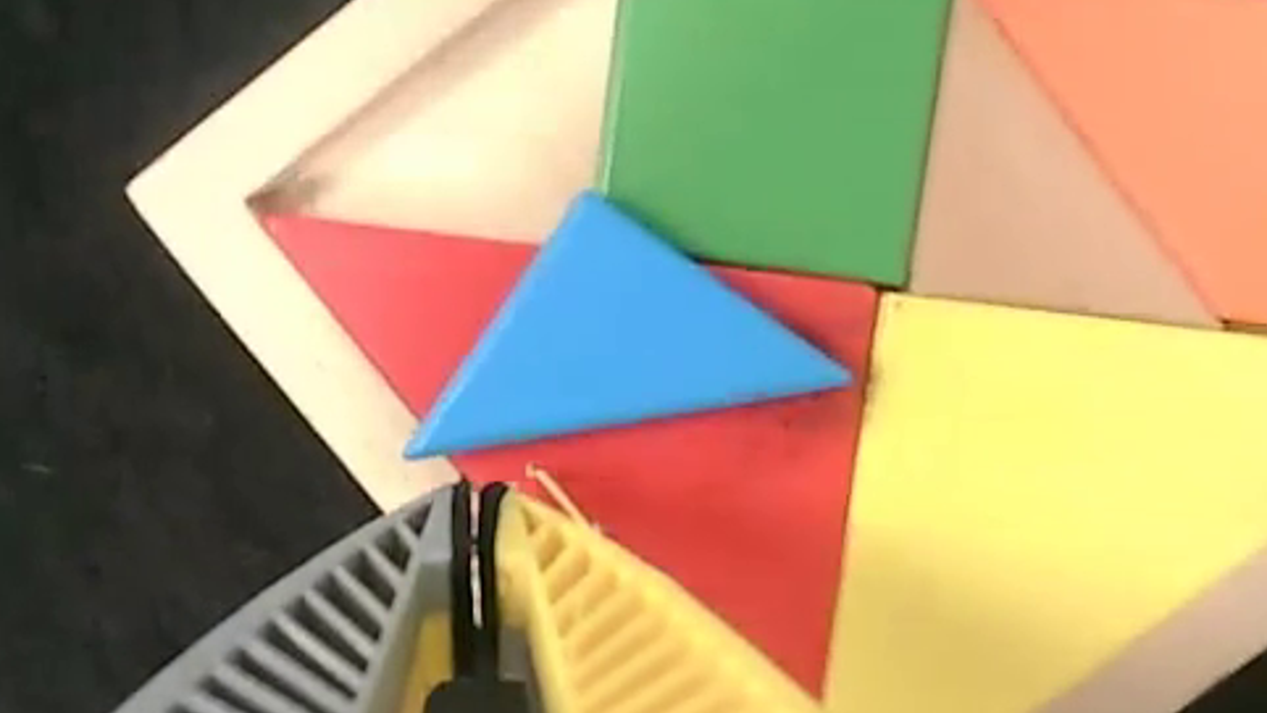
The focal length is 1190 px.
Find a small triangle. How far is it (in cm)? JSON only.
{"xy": [624, 338], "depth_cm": 12.9}
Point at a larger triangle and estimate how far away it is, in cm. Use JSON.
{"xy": [729, 516], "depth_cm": 13.5}
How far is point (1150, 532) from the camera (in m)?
0.13
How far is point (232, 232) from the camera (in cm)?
13.5
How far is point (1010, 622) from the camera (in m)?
0.14
